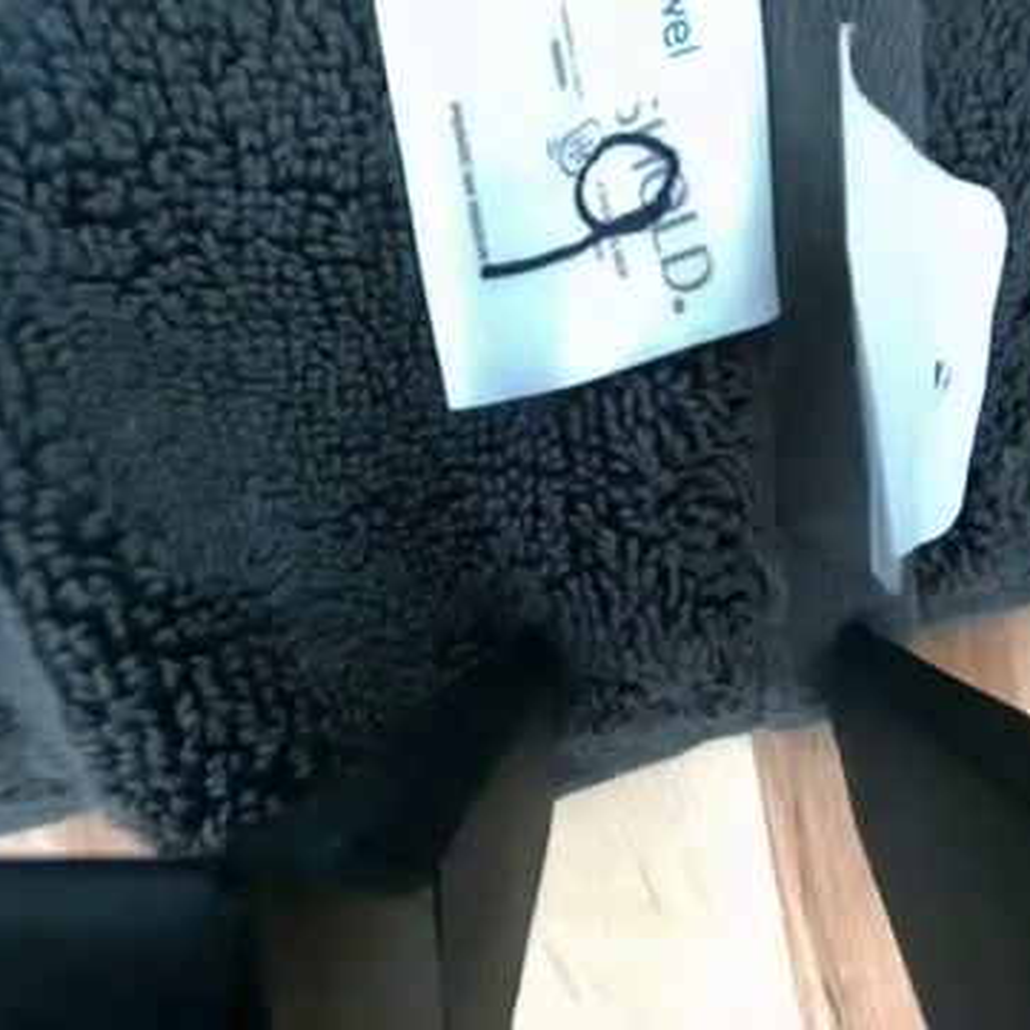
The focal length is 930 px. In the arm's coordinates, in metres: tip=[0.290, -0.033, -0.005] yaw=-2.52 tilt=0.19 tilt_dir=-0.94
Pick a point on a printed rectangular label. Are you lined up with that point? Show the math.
Printed rectangular label: at (582, 184)
Where the gripper would land: (708, 685)
Error right in the image ≈ -0.014 m
Error up in the image ≈ 0.056 m
Image right, in the arm's axes = (cos(yaw), sin(yaw)) = (cos(-2.52), sin(-2.52)) = (-0.813, -0.582)
Image up, in the arm's axes = (-sin(yaw), cos(yaw)) = (0.582, -0.813)
Move = error right * image right + error up * image up = -0.014 * (-0.813, -0.582) + 0.056 * (0.582, -0.813) = (0.044, -0.037) m
Goal = tip + move = (0.290, -0.033) + (0.044, -0.037) = (0.334, -0.070) m
Distance to move = sqrt(0.044^2 + (-0.037)^2) = 0.057 m
Lined up (within 0.02 m)? 0.057 >= 0.02, so no
